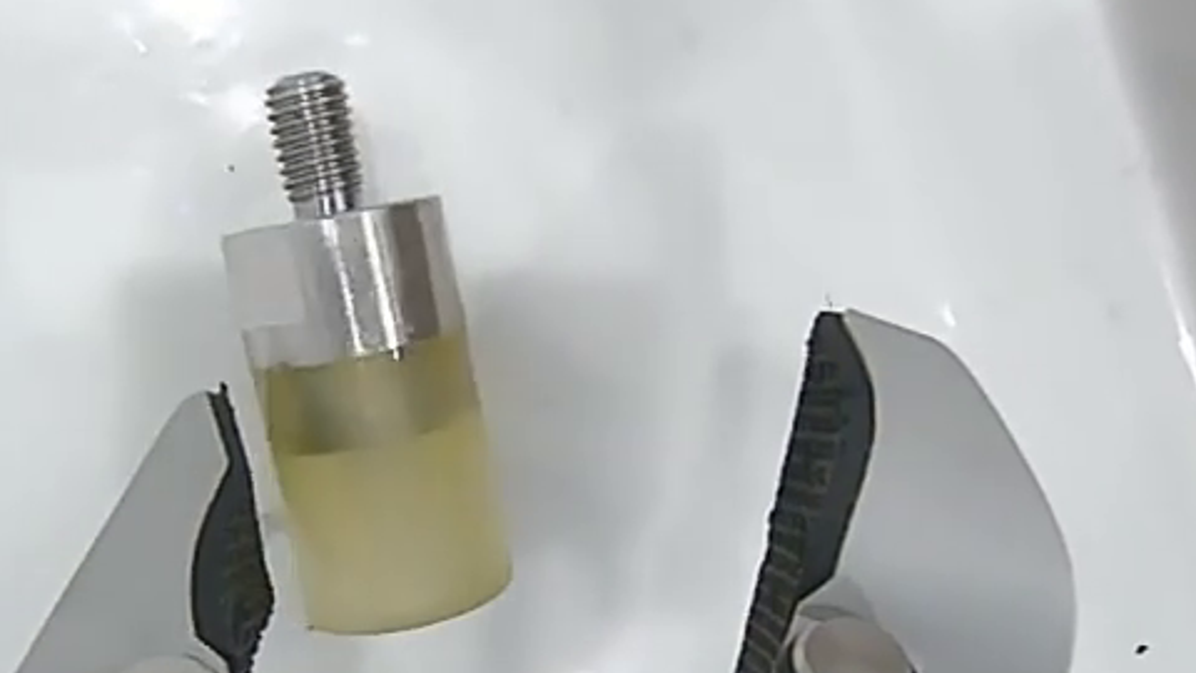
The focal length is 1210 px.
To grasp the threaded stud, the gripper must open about 2.3 cm.
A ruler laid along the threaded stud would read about 6.2 cm.
